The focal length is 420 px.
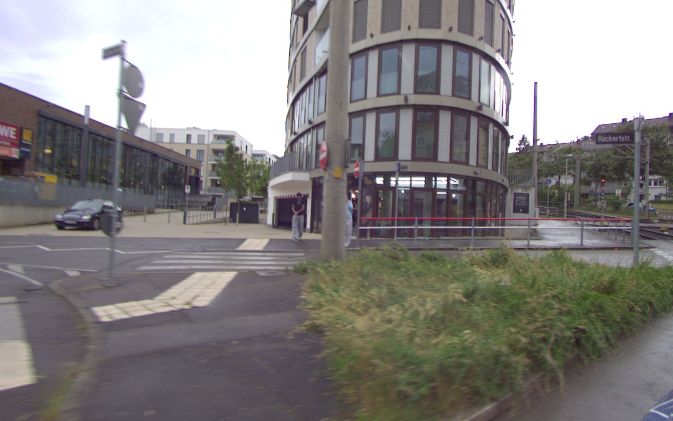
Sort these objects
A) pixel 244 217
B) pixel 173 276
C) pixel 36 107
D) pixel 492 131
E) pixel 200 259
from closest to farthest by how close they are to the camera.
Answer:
1. pixel 173 276
2. pixel 200 259
3. pixel 492 131
4. pixel 36 107
5. pixel 244 217

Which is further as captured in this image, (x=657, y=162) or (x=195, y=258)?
(x=657, y=162)

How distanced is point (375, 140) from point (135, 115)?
12.9 meters

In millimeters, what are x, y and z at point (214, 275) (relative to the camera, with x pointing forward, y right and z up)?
(8681, -2517, -1287)

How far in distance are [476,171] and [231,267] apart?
13.1m

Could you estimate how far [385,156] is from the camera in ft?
62.9

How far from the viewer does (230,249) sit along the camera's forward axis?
13989 millimetres

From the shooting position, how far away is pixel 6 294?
262 inches

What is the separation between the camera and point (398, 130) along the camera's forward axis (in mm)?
18753

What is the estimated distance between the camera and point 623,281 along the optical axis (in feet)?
20.1

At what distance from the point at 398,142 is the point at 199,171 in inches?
2087

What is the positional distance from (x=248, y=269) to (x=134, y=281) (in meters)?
2.67

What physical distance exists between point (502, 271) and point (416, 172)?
1078cm

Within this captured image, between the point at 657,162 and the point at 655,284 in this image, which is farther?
the point at 657,162

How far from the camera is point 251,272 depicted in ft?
30.3

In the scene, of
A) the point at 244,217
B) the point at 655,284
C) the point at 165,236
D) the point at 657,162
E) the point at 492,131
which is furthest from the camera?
the point at 657,162

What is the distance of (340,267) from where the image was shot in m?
7.57

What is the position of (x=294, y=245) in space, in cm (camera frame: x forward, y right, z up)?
(1556, -157, -124)

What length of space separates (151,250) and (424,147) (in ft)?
38.6

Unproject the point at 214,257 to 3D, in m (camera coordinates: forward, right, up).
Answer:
(11.87, -3.47, -1.29)

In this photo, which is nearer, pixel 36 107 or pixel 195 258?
pixel 195 258

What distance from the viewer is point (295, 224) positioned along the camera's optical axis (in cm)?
1645

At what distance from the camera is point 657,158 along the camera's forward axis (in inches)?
1690
